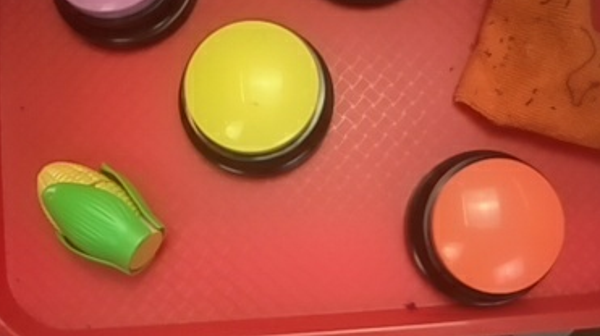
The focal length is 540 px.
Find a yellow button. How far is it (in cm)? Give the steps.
Position in the image: (254, 81)
Endpoints: (183, 88), (324, 88)
Apparent size = 324 - 183 = 141 px
Real size ≈ 7.2 cm
Distance from the camera = focal length × real size / apparent size = 540 × 7.2 / 141 = 27.6 cm
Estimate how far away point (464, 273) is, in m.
0.279
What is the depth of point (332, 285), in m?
0.301
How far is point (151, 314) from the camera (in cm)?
29.8
